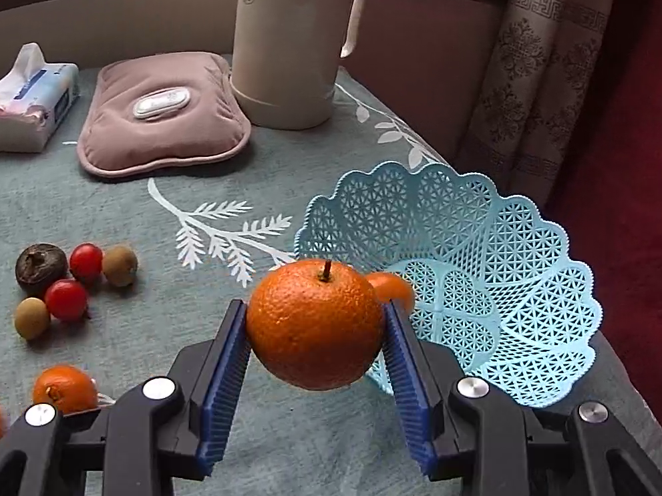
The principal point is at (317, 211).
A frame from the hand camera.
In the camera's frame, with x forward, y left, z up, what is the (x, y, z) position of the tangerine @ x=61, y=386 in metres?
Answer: (0.173, 0.135, -0.097)
